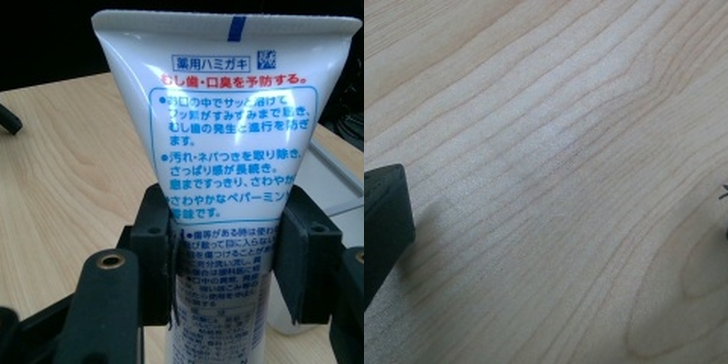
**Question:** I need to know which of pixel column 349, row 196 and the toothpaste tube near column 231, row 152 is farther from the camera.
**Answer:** Pixel column 349, row 196

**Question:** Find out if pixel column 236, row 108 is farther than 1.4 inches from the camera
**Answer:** Yes

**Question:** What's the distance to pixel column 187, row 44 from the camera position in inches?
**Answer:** 2.9 inches

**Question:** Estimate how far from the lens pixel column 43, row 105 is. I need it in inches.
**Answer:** 19.1 inches

